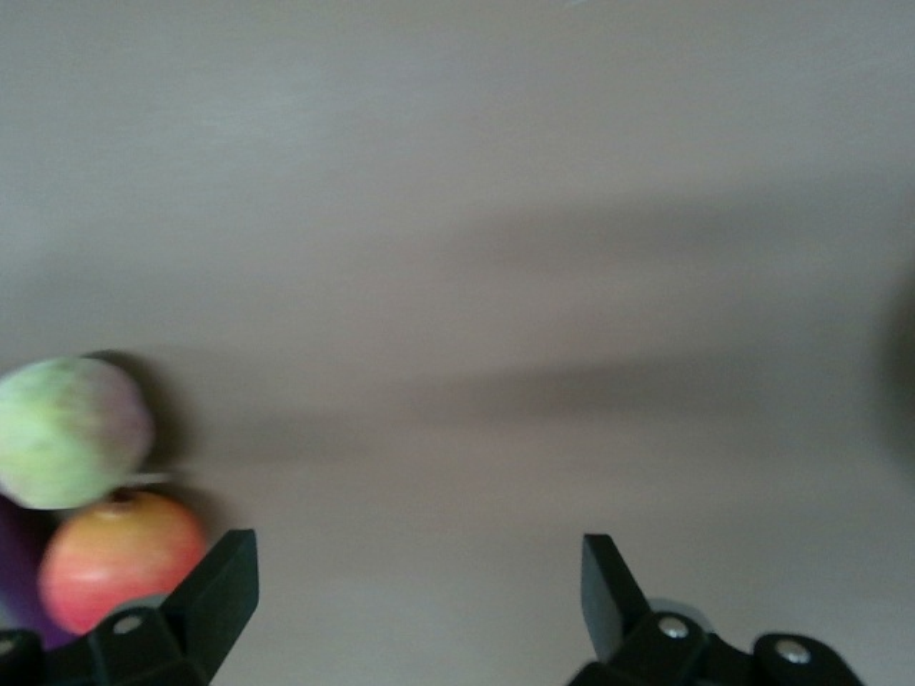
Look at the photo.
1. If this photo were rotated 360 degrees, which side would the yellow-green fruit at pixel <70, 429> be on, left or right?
Left
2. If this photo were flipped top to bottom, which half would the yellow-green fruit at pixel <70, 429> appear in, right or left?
Left
